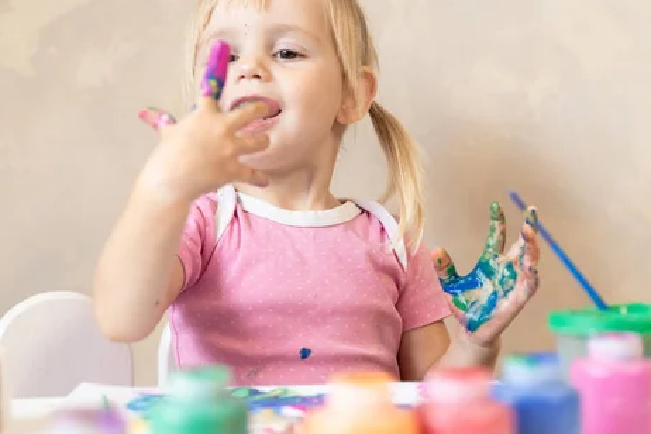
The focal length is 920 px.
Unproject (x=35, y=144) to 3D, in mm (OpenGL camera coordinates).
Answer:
(-390, 98, -1240)

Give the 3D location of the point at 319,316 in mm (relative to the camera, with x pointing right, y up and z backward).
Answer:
(-7, -113, -1040)

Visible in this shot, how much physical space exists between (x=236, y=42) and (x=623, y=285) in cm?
63

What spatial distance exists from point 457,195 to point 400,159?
0.43 ft

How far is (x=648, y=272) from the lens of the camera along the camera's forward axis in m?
1.27

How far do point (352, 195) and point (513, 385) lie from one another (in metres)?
0.78

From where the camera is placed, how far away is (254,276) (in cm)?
104

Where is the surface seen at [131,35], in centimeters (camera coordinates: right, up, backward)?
(-26, 25, -125)

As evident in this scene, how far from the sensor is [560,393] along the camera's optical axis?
52cm

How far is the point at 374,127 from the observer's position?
48.7 inches

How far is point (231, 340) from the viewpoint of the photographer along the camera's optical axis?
1020 millimetres

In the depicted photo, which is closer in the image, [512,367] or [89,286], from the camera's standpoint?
[512,367]

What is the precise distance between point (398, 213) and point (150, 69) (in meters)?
0.39

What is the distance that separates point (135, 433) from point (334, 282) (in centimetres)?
46

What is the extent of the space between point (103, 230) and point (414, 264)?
1.40 ft

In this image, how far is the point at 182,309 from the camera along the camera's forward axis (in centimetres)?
104

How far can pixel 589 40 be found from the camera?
4.14 ft

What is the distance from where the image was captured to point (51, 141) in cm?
124

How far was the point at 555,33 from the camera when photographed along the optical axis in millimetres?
1263
